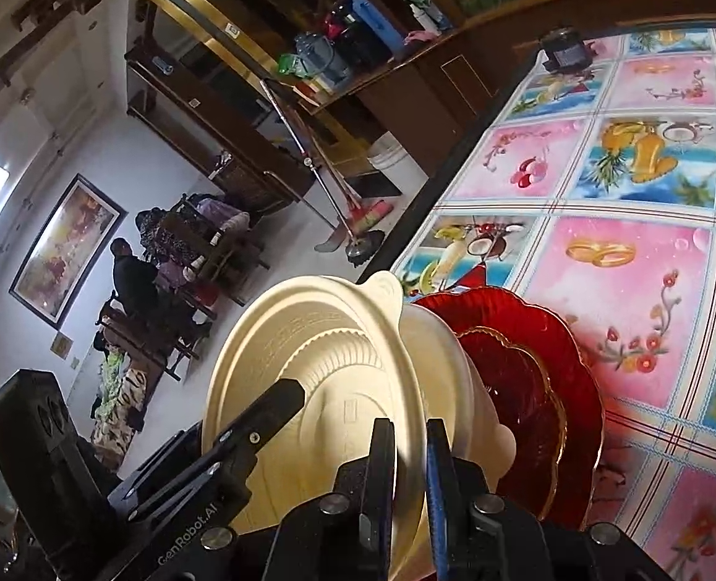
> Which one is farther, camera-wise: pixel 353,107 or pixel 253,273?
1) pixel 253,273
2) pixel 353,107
1) pixel 253,273
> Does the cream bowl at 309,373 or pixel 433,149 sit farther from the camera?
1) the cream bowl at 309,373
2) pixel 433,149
2) pixel 433,149
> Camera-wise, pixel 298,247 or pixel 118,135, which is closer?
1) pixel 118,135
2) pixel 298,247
2) pixel 298,247
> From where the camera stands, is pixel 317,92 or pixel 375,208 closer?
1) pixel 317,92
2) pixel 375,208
1) pixel 317,92
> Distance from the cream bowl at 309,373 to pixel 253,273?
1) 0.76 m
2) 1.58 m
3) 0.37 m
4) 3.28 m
4) 3.28 m
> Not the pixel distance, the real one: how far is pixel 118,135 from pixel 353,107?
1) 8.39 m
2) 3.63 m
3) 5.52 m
2) 3.63 m
